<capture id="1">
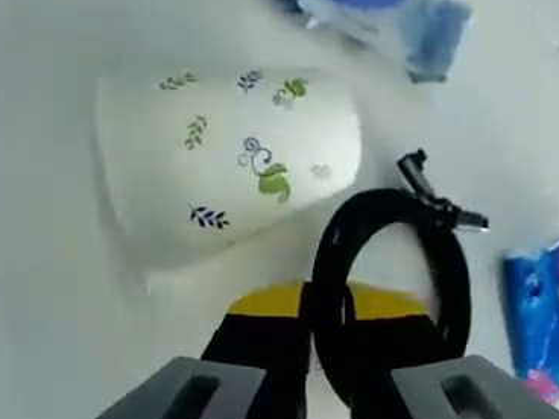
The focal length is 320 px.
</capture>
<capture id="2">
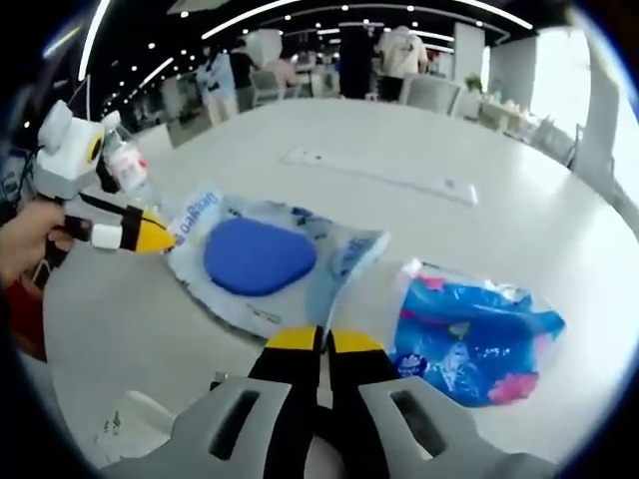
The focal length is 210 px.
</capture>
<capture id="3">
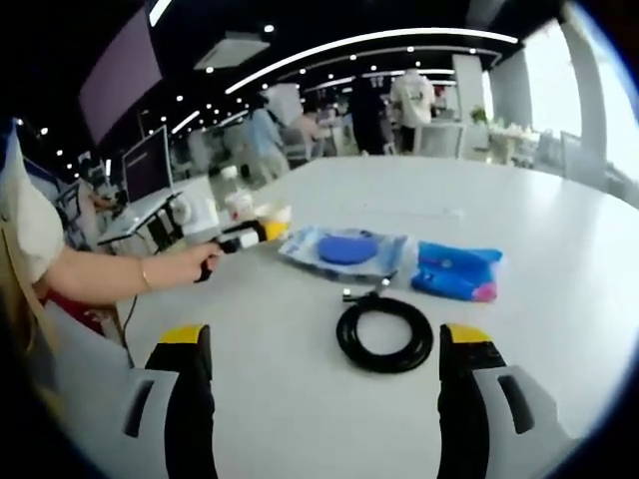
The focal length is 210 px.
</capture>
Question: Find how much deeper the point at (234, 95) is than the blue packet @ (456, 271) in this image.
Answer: around 359.2 centimeters

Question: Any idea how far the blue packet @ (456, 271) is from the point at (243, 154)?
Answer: around 501.7 centimeters

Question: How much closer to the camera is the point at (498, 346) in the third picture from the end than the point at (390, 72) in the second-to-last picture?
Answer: 156.5 centimeters

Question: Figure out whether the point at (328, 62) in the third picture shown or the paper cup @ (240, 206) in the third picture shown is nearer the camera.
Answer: the paper cup @ (240, 206) in the third picture shown

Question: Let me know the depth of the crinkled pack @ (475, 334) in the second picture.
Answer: around 9.3 centimeters

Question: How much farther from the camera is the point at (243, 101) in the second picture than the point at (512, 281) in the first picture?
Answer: 210.2 centimeters

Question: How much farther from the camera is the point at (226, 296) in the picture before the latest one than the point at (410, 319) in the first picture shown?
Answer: 6.3 centimeters

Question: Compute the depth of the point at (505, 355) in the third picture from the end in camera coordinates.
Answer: around 15.2 centimeters

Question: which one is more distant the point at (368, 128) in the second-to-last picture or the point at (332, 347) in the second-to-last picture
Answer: the point at (368, 128) in the second-to-last picture

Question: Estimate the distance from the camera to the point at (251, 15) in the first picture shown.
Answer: around 15.5 centimeters

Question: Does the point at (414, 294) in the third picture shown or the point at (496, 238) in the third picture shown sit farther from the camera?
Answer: the point at (496, 238) in the third picture shown

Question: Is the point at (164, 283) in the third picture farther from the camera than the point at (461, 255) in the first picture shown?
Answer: yes

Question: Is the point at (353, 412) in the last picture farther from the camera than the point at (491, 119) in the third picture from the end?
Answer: no

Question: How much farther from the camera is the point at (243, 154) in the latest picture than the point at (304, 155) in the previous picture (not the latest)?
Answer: 408.6 centimeters

